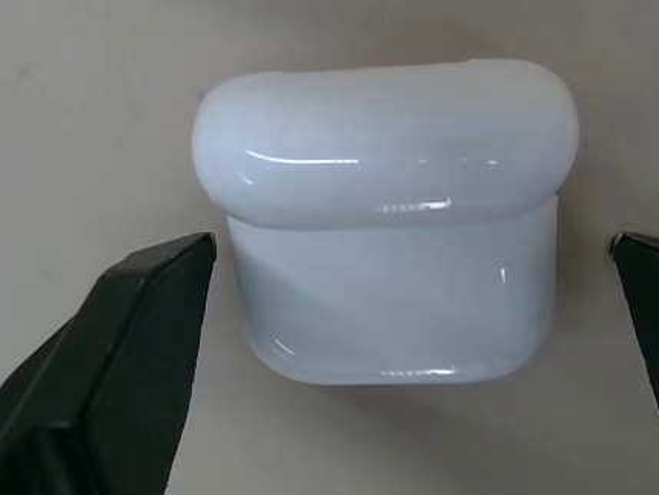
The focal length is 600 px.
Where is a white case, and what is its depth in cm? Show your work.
Pixel: (389, 223)
Opposite edges: (231, 236), (556, 216)
Apparent size = sqrt((556 - 231)**2 + (236 - 216)**2) = 326 px
Real size ~ 4.8 cm
Distance from the camera = focal length * real size / apparent size = 600 * 4.8 / 326 = 8.8 cm
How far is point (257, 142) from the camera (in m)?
0.077
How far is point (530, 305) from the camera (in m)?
0.089
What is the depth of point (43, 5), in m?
0.105
